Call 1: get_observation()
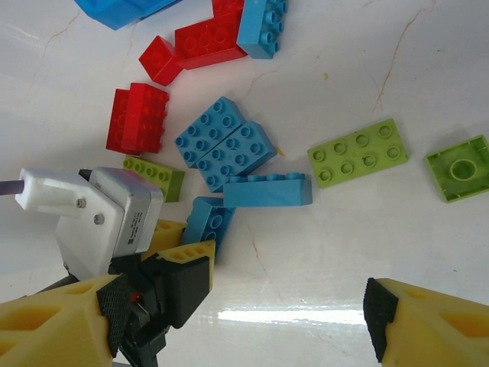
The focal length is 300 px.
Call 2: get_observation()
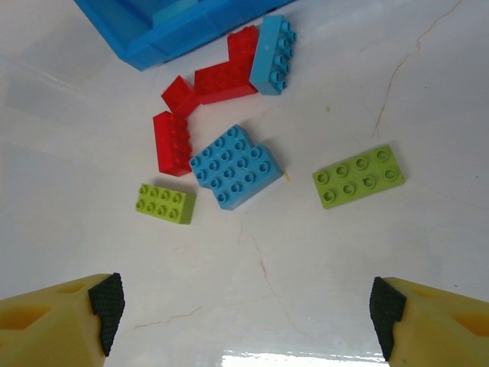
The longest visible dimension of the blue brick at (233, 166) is 64 mm.
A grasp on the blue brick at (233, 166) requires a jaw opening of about 34 mm.
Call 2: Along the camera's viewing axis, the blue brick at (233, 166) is 278 mm out.
